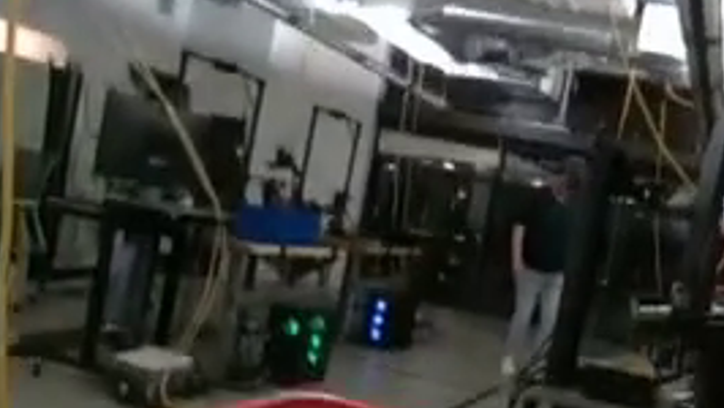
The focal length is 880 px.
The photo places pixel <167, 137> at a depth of 5.1 meters.
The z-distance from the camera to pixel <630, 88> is 5.9 meters.
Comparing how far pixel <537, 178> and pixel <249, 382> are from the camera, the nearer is pixel <249, 382>.
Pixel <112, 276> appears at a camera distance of 5.2 meters.
